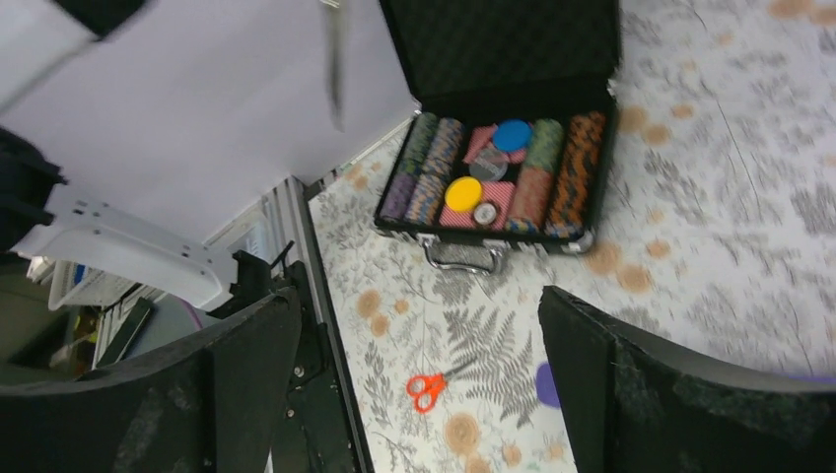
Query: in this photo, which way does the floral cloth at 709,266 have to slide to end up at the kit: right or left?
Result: left
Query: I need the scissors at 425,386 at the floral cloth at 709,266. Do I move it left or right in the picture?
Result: right
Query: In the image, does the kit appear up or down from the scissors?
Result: up
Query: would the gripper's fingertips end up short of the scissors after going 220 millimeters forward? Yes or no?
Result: no
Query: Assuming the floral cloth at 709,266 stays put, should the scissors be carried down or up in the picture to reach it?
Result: up
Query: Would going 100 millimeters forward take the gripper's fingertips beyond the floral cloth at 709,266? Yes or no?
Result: no
